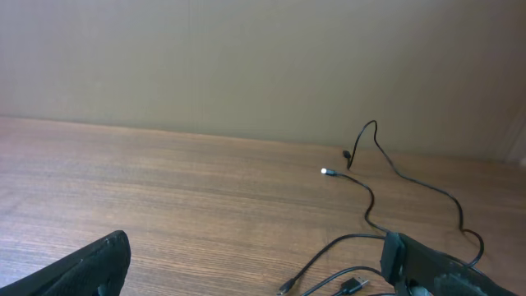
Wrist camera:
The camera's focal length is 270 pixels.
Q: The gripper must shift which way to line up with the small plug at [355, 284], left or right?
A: right
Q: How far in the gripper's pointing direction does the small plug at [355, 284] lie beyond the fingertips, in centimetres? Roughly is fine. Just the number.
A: 13
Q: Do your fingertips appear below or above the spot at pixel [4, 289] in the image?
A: above
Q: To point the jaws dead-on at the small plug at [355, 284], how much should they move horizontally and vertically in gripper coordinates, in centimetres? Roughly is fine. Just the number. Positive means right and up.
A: 10, -18
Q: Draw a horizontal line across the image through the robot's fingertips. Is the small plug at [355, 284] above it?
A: no
